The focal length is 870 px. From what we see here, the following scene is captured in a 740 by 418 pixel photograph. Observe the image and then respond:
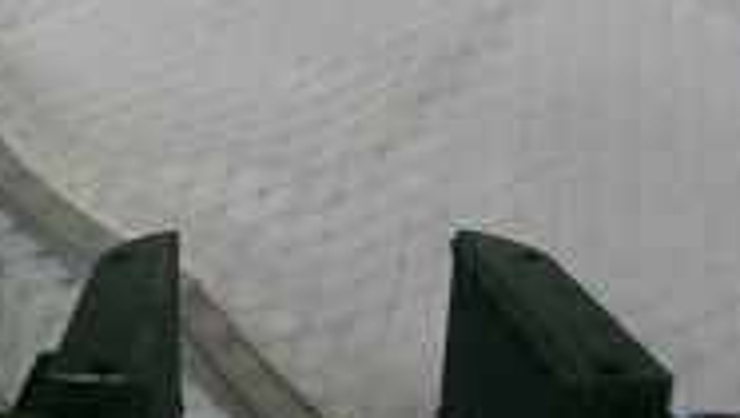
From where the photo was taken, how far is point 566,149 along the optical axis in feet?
0.491

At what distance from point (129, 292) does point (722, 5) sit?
13.2 centimetres

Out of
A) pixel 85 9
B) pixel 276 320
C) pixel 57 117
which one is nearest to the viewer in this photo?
pixel 276 320

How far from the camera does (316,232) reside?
5.36 inches

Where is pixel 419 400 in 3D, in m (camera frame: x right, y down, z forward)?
(0.007, 0.027, 0.122)

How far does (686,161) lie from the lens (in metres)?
0.150

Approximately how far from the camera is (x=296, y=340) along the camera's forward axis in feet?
0.410

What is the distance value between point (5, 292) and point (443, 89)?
0.082 m

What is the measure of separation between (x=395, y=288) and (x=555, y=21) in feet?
0.214

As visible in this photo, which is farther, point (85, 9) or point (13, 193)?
point (85, 9)

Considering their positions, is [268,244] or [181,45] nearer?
[268,244]

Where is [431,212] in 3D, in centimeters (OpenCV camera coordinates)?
(0.9, 0.1, 14.1)

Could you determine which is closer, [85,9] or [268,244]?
[268,244]

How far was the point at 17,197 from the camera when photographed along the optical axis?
0.136m

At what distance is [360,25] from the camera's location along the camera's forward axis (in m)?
0.166

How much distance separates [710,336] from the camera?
13.1cm

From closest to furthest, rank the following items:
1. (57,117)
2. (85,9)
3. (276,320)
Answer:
(276,320), (57,117), (85,9)

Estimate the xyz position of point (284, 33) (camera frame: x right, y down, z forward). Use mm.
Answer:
(-17, -33, 164)

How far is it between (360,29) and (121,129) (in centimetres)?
4.9

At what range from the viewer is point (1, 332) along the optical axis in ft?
0.393

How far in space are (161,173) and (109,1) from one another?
5.0 centimetres

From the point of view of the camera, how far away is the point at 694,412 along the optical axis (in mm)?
124

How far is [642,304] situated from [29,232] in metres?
0.094
